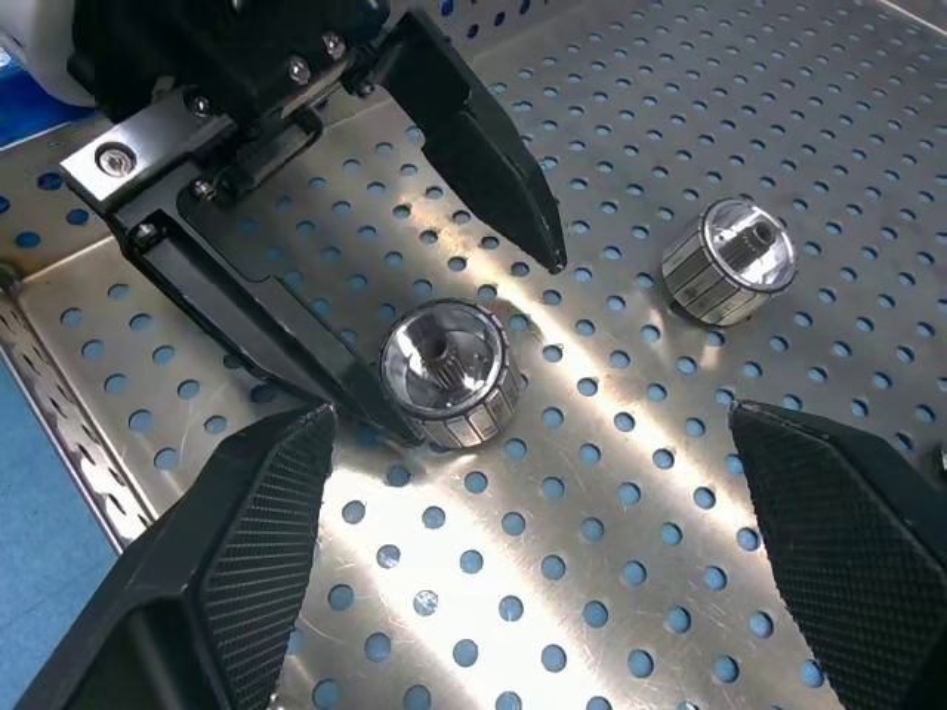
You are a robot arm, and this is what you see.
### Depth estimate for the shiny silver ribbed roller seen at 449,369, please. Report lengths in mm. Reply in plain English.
Estimated at 160mm.

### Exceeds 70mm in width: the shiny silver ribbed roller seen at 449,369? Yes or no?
no

